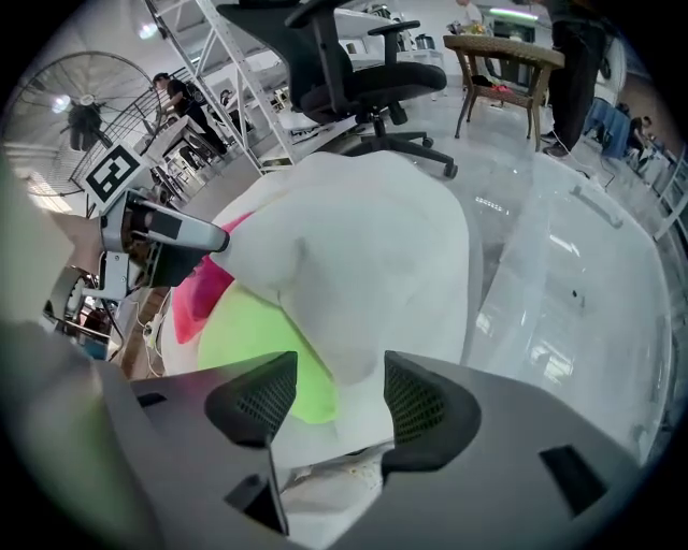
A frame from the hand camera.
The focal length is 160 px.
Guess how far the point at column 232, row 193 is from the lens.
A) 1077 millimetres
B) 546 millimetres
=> A)
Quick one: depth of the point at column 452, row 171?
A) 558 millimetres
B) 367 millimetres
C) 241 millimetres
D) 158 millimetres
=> A)
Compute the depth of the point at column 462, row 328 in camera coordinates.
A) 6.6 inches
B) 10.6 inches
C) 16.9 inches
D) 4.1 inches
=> A)
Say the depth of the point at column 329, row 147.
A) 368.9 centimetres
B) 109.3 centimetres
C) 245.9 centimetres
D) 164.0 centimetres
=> B)
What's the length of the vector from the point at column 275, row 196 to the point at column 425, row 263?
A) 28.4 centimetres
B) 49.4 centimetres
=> B)
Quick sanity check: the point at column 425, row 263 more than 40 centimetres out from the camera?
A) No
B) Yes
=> A)
